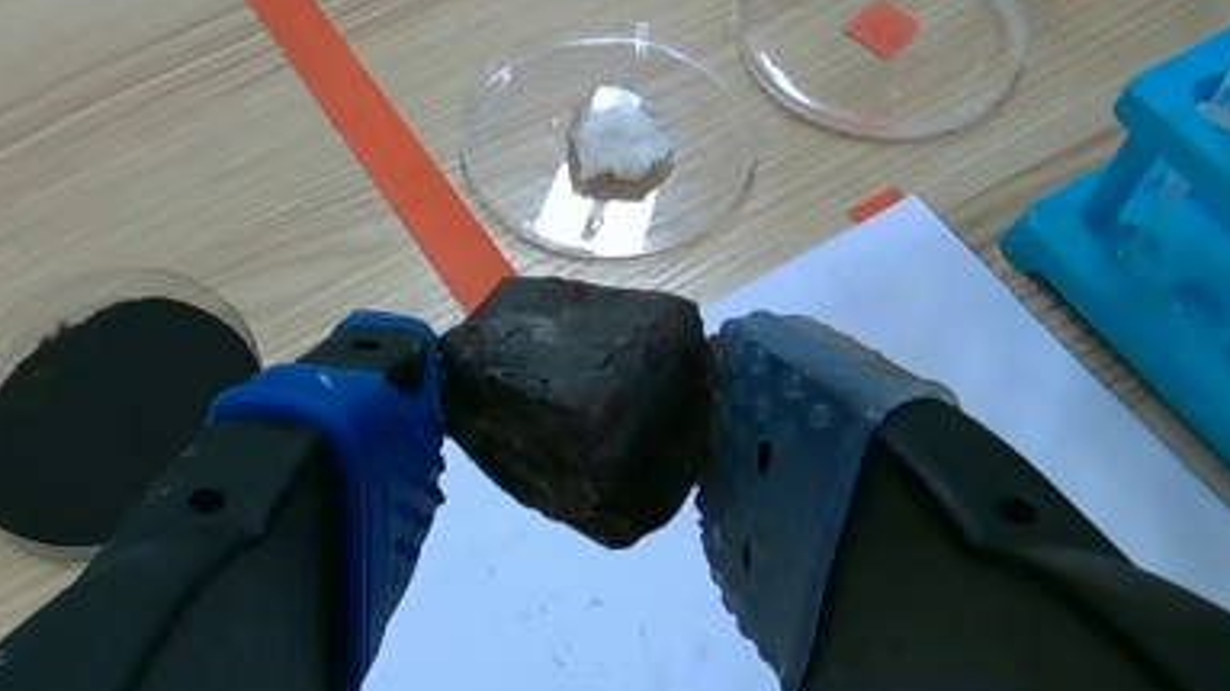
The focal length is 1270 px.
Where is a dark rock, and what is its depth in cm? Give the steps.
Pixel: (573, 384)
Opposite edges: (444, 392), (708, 429)
Apparent size = √((708 − 444)² + (429 − 392)²) = 267 px
Real size ≈ 3.1 cm
Distance from the camera = focal length × real size ÷ apparent size = 1270 × 3.1 ÷ 267 = 14.7 cm
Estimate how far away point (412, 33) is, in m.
0.423
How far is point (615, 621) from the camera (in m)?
0.315
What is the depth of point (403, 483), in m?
0.135
